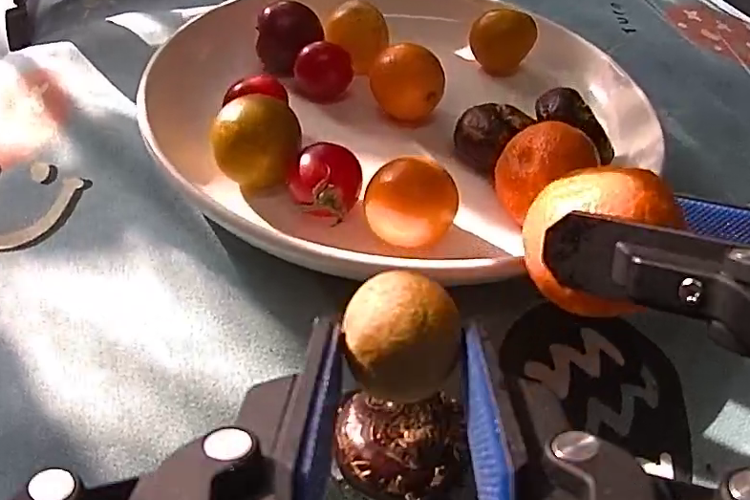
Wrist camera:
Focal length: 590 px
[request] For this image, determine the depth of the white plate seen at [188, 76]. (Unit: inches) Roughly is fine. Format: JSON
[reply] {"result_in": 11}
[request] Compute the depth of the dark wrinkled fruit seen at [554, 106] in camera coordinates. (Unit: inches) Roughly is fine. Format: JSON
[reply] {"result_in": 10}
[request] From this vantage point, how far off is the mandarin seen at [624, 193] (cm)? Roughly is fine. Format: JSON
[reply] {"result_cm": 15}
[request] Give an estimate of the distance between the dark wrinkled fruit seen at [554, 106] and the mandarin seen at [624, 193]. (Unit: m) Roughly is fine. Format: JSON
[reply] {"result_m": 0.12}
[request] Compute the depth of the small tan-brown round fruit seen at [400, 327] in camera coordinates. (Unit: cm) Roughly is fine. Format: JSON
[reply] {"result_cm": 11}
